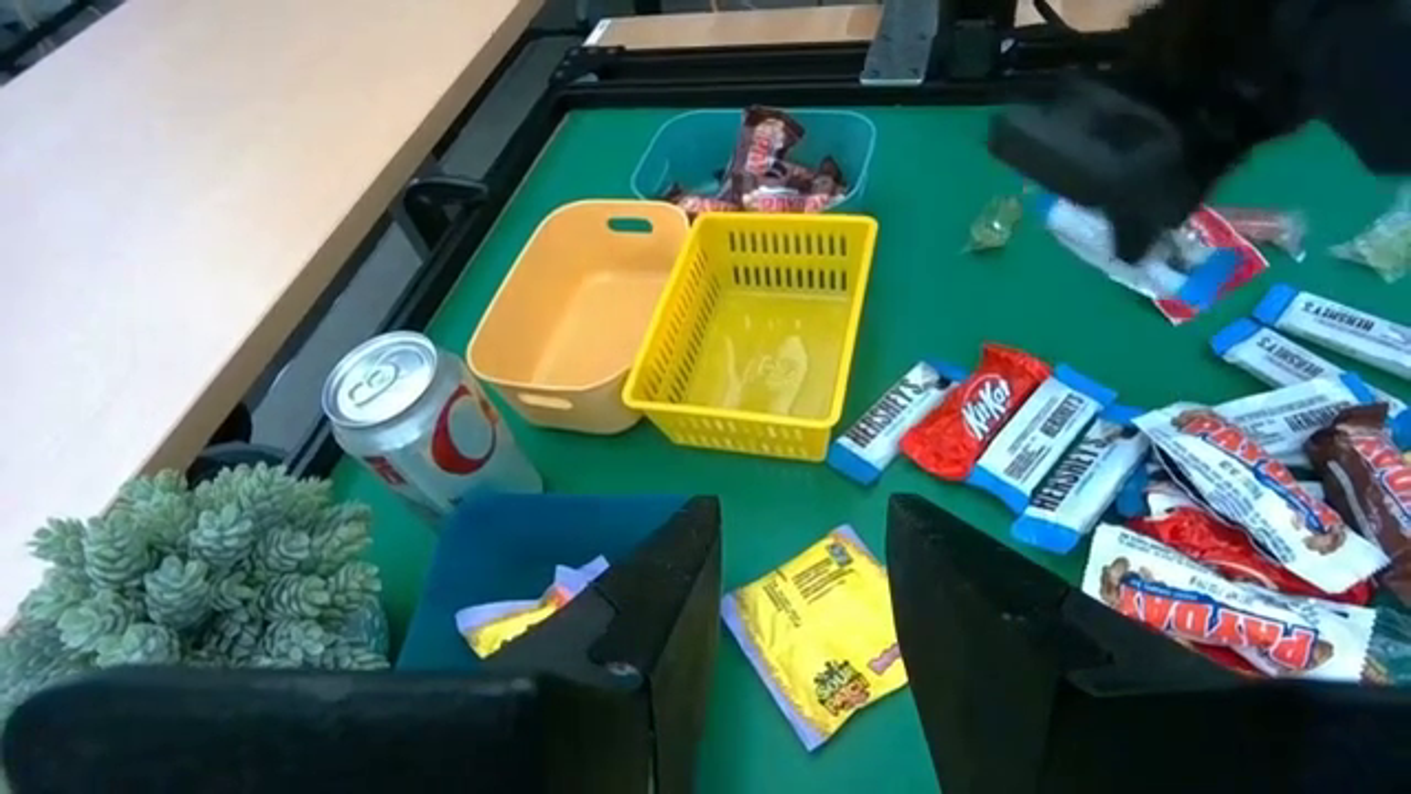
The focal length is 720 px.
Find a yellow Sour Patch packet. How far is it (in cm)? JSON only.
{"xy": [805, 616], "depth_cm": 33.2}
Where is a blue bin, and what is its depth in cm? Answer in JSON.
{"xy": [684, 162], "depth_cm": 52.5}
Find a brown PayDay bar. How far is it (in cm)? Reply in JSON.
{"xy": [1363, 470], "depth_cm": 30.5}
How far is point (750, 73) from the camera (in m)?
0.633
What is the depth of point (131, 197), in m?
0.685
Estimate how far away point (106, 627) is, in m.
0.250
